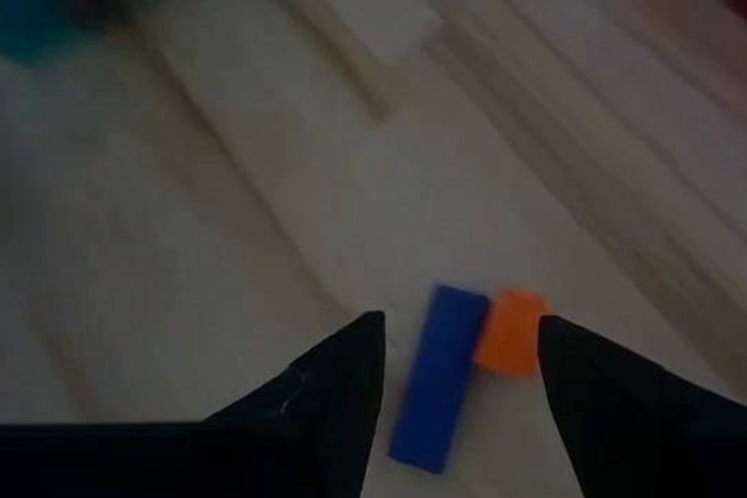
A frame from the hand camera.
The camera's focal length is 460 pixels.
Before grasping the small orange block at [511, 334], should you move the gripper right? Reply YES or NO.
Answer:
YES
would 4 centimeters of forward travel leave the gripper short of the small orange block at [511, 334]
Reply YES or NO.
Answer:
YES
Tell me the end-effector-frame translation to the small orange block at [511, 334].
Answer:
right by 22 millimeters, down by 33 millimeters and forward by 54 millimeters
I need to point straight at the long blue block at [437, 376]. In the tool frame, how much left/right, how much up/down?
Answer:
left by 5 millimeters and down by 57 millimeters
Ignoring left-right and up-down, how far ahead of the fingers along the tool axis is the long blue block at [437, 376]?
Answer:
62 millimeters
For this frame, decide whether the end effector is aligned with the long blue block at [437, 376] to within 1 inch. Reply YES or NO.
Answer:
NO
